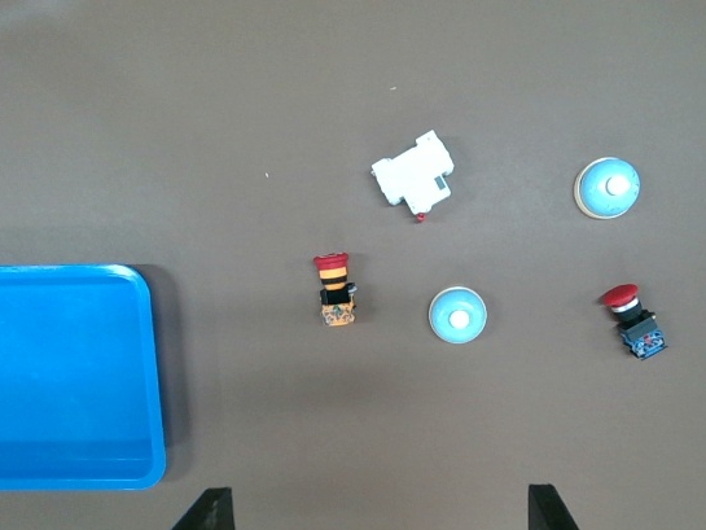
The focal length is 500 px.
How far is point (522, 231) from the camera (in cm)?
55.3
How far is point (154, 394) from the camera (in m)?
0.561
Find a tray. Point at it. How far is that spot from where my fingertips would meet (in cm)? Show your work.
Where the fingertips would meet: at (380, 495), depth ≈ 16.4 cm
Tray: at (78, 391), depth ≈ 59.7 cm
Ahead = object depth − fingertip depth = 59.7 − 16.4 = 43.3 cm
Right of the fingertips ≈ -39.2 cm
Down from the fingertips ≈ 3.5 cm
Total distance = √(ahead² + right² + down²) = √(43.3² + (-39.2)² + 3.5²) = 58.5 cm
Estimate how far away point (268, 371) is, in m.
0.586
